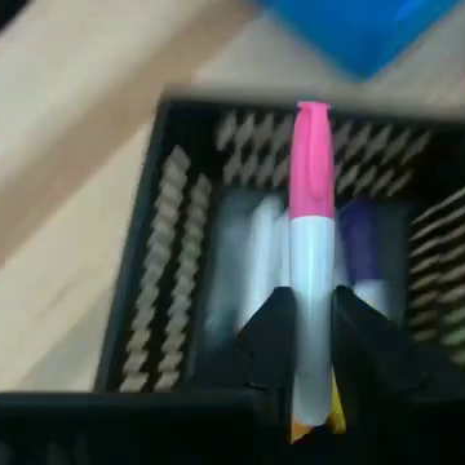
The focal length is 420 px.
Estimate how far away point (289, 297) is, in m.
0.099
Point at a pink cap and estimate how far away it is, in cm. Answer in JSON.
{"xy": [311, 154], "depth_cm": 11.1}
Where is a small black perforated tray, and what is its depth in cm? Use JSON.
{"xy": [184, 221], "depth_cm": 15.9}
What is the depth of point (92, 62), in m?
0.209
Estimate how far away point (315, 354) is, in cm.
9.9
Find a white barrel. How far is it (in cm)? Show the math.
Position in the image: (310, 279)
Endpoints: (312, 217), (312, 425)
Apparent span = 425 − 217 = 208 px
Physical span ≈ 5.0 cm
Depth = focal length × physical span / apparent span = 420 × 5.0 / 208 = 10.1 cm
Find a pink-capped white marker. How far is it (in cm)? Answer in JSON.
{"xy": [310, 194], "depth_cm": 10.8}
